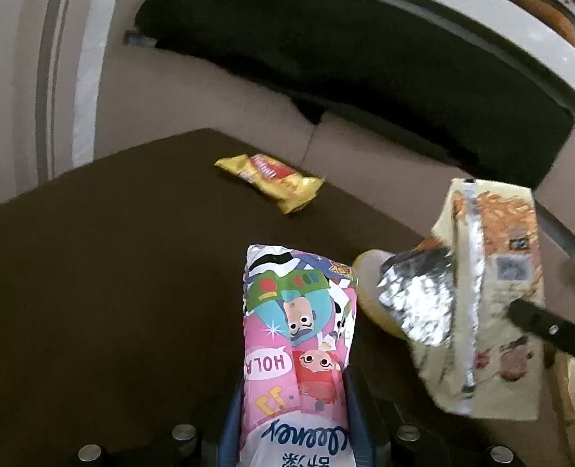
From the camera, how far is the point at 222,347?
176mm

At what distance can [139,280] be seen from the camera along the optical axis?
0.19 metres

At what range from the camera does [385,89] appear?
1.138 ft

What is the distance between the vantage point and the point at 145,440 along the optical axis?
11.6cm

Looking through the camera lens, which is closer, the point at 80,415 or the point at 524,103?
the point at 80,415

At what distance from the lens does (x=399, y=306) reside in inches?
8.44

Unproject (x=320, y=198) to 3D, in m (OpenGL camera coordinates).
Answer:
(0.039, 0.043, -0.386)

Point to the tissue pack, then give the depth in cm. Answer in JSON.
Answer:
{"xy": [294, 352], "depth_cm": 10.1}

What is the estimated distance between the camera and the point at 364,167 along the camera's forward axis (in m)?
0.42

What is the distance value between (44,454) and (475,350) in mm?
256

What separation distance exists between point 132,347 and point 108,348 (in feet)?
0.05

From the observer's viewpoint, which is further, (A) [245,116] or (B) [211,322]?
(A) [245,116]

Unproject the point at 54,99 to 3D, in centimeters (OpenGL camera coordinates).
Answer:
(-45.8, 29.3, -47.4)

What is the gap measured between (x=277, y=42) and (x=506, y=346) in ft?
1.35

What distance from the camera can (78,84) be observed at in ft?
1.66

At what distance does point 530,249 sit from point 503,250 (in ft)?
0.07

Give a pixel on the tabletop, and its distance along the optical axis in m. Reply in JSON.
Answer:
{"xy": [60, 301], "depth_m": 0.158}

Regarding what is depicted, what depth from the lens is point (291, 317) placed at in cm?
11.2

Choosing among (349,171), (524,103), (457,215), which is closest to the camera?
(457,215)
